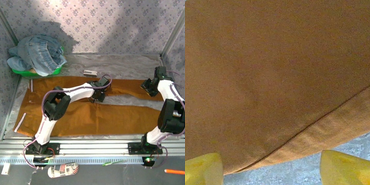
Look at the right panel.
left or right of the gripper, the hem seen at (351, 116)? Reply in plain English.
Measured against the claw, the hem seen at (351, 116) lies right.
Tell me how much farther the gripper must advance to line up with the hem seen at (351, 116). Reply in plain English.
Projected onto the approach axis, the distance from the fingertips to the hem seen at (351, 116) comes to 4.6 cm.
